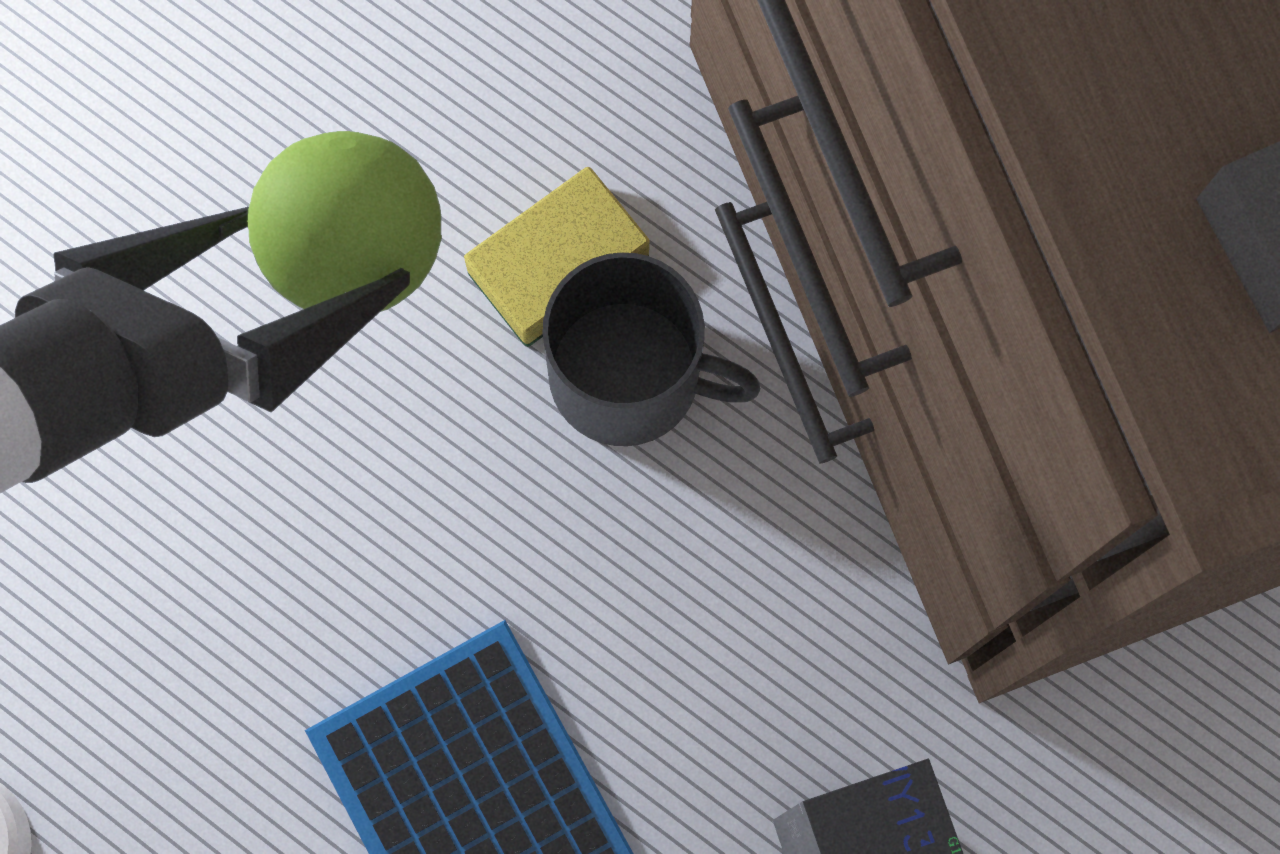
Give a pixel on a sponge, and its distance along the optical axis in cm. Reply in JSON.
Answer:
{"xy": [550, 249], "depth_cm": 121.9}

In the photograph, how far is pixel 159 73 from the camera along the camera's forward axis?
127.7 centimetres

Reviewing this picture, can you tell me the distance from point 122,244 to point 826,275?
0.417m

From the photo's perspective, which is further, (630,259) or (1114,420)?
(630,259)

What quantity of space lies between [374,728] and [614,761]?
13.8 cm

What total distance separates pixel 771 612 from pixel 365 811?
259 millimetres

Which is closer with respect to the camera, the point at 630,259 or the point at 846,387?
the point at 846,387

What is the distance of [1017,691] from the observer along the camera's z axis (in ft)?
3.916

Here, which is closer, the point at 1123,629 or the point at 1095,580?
the point at 1095,580

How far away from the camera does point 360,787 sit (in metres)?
1.163

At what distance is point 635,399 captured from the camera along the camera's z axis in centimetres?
122.8

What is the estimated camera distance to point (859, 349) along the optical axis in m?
1.103

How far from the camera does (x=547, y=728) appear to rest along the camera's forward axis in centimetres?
117.2

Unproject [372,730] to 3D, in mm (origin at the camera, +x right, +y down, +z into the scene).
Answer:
(-152, 172, 1168)

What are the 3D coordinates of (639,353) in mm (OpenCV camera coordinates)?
(0, -44, 1234)

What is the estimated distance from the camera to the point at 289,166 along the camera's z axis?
33.48 inches

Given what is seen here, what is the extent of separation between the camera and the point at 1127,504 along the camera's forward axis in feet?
2.490

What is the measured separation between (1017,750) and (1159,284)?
1.608ft
